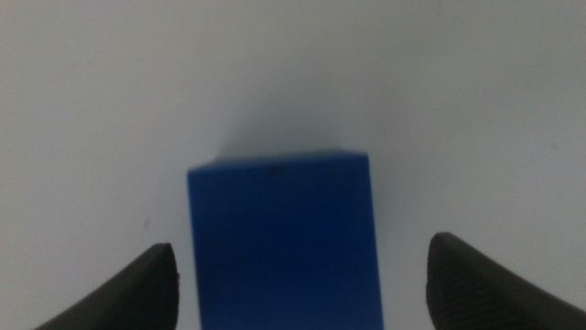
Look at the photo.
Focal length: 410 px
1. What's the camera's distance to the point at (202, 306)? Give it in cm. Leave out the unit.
13.0
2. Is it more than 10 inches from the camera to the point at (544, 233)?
no
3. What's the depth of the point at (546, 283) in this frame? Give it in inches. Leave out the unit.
6.9
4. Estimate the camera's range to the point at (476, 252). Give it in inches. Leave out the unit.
4.1
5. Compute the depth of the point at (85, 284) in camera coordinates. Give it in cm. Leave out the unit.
17.3
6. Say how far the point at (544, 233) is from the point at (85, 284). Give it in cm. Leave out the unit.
19.2
